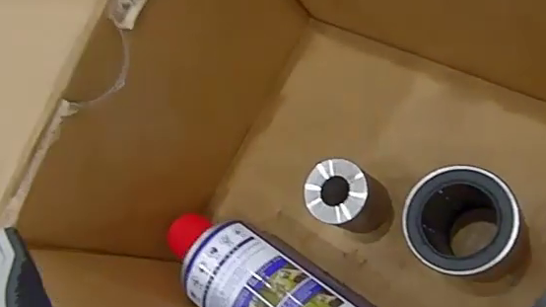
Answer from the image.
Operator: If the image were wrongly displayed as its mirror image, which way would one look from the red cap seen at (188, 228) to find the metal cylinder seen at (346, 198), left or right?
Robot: Left.
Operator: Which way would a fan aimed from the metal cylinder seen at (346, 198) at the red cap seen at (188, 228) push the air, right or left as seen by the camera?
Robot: Left.
